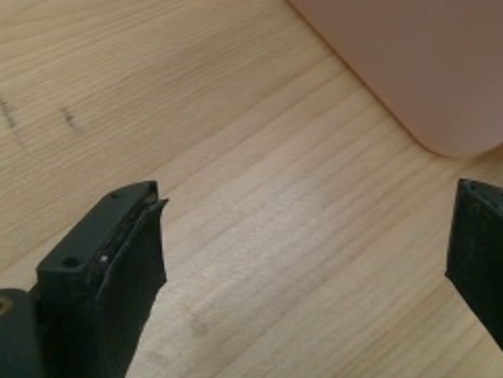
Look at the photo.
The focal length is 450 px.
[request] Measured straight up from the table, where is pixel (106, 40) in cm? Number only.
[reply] 0.0
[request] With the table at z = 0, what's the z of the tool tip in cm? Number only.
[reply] 5.6
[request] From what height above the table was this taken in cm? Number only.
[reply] 16.3
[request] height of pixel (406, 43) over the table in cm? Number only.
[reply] 3.5
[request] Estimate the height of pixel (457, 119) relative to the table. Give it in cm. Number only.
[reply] 2.4
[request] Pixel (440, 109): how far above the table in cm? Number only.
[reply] 2.3
